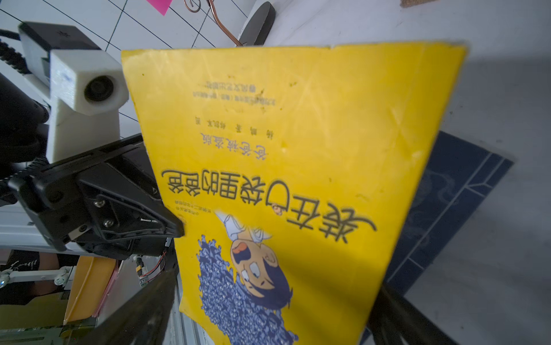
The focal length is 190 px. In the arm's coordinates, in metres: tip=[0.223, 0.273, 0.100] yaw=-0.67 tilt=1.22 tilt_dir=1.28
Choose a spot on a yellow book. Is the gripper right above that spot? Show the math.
Yellow book: pixel (289, 138)
Spot straight below the gripper: (283, 284)
Gap right in the picture: about 0.042 m
Gap up in the picture: about 0.041 m
Picture right, in the arm's axes = (cos(yaw), sin(yaw)) = (cos(-0.67), sin(-0.67)) = (0.784, -0.621)
Picture up, in the arm's axes = (-sin(yaw), cos(yaw)) = (0.621, 0.784)
Move = gap right * picture right + gap up * picture up = 0.042 * (0.784, -0.621) + 0.041 * (0.621, 0.784) = (0.058, 0.006) m
Target = tip + move = (0.223, 0.273) + (0.058, 0.006) = (0.281, 0.279) m
Length of the move = sqrt(0.058^2 + 0.006^2) = 0.058 m
Lined up (within 0.02 m)? 0.058 >= 0.02, so no
